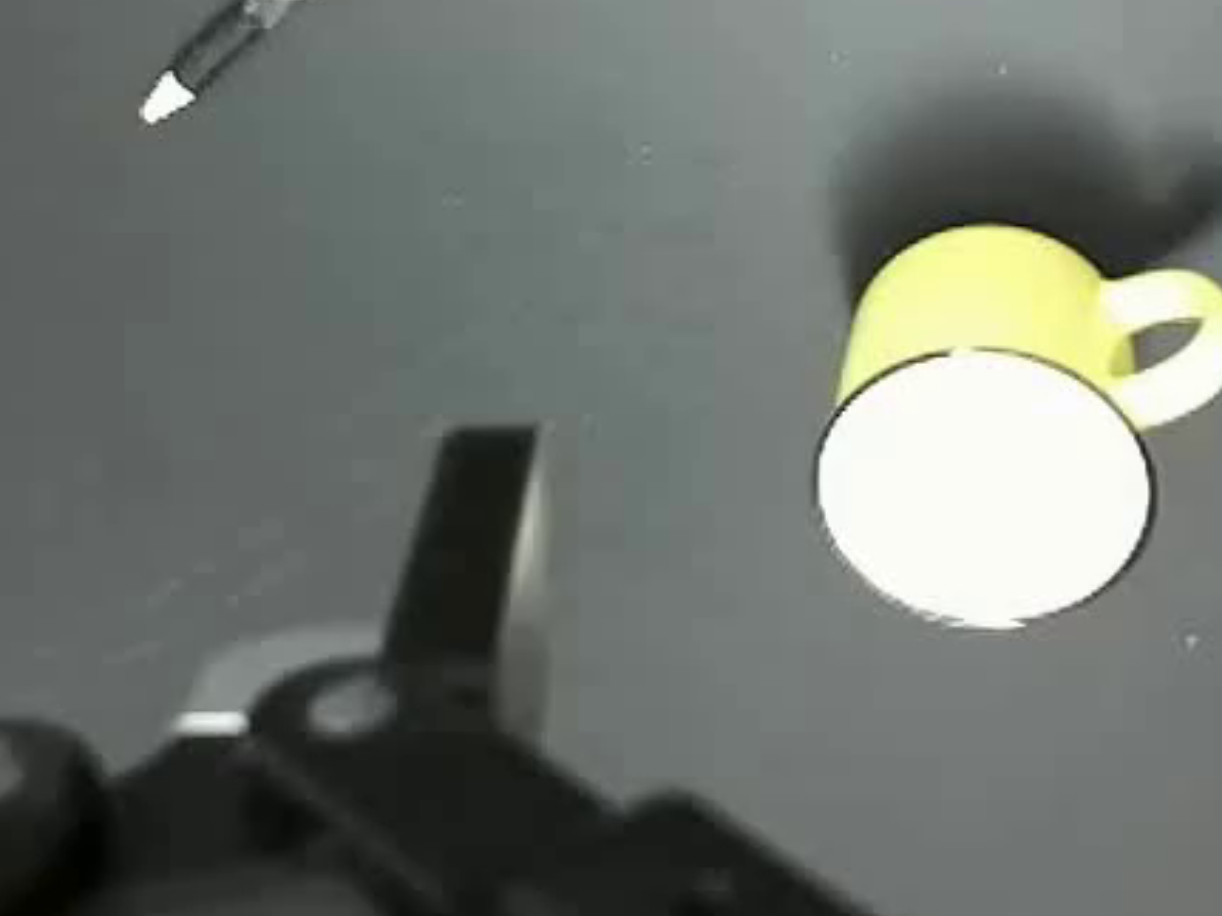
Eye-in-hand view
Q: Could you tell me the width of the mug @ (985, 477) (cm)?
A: Looks like 8.7 cm.
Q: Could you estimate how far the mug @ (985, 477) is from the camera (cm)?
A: Maybe 57.5 cm.
